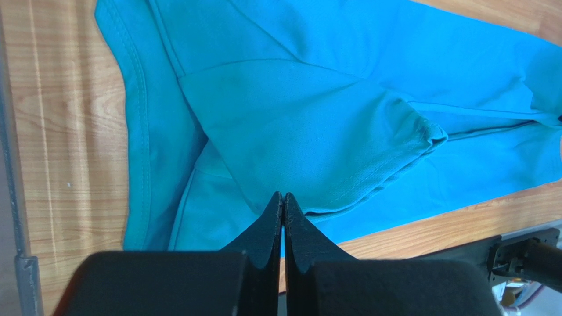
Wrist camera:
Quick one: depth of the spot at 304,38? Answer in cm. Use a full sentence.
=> The distance from the camera to the spot at 304,38 is 21.9 centimeters.
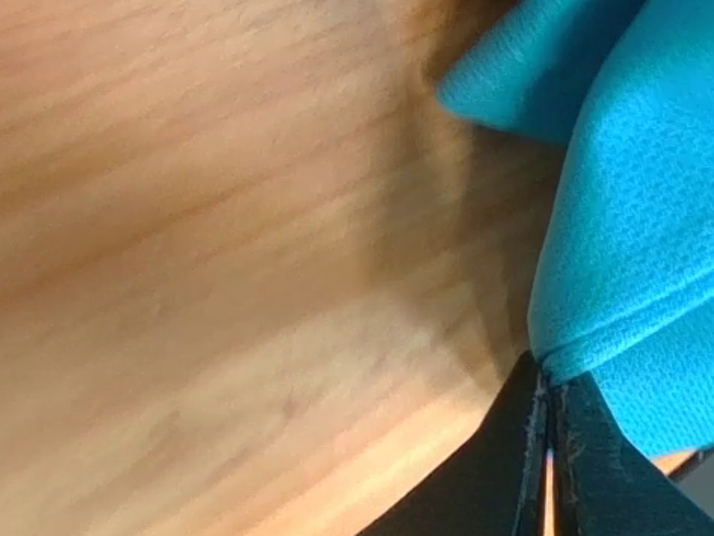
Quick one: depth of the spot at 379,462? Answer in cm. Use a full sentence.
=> The distance from the camera to the spot at 379,462 is 16.5 centimeters.
